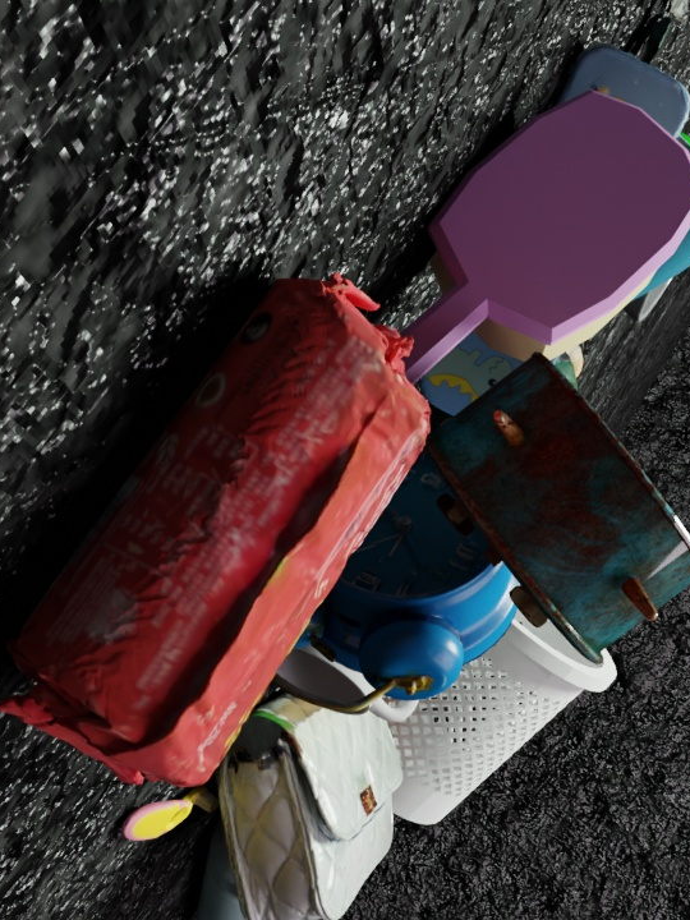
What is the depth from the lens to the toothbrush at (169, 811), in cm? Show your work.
Opposite edges: (122, 836), (211, 791)
Physical size across the view ≈ 5.5 cm
Apparent size = √((211 − 122)² + (836 − 791)²) = 100 px
Focal length ≈ 1170 px
Distance = focal length × physical size / apparent size = 1170 × 5.5 / 100 = 64.3 cm
